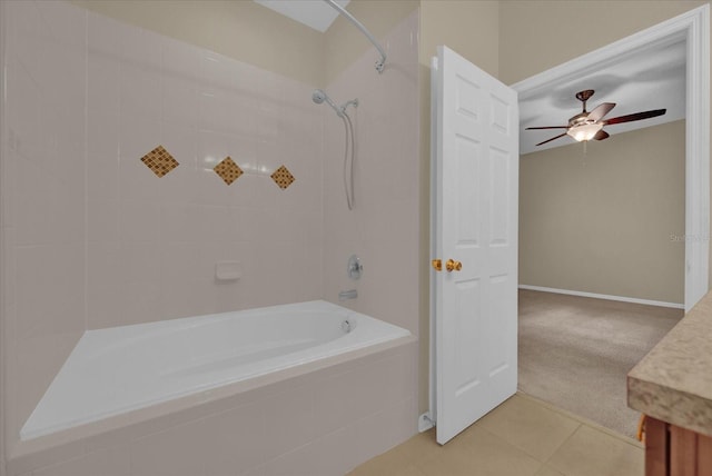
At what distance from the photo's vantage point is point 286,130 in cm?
225

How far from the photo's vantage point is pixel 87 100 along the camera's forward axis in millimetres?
1598

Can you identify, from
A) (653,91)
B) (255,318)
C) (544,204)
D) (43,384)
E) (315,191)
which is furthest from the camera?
(544,204)

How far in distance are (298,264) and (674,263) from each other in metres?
5.17

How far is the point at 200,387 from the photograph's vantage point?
1023mm

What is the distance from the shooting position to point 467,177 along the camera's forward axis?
1.54m

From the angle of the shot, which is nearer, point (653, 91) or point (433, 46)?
point (433, 46)

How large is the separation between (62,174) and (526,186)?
6.30 m

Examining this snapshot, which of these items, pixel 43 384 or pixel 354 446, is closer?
pixel 43 384

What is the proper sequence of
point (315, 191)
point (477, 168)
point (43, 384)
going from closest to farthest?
1. point (43, 384)
2. point (477, 168)
3. point (315, 191)

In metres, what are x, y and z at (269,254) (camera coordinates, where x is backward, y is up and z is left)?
(-2.20, -0.12, 0.62)

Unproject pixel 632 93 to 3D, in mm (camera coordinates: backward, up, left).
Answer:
(-3543, 1677, -3217)

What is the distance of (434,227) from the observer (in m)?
1.59

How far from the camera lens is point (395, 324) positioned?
1.73 meters

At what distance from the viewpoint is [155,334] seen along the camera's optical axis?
166 cm

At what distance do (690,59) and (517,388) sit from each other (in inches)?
75.5

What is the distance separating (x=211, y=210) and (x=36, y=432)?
136cm

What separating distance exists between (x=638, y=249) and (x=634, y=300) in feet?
2.52

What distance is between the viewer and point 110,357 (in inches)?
56.6

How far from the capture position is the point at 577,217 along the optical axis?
200 inches

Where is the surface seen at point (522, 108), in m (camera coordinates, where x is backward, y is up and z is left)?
(-3.94, 1.68, -2.15)

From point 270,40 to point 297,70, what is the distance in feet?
0.84

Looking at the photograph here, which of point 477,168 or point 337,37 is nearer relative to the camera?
point 477,168
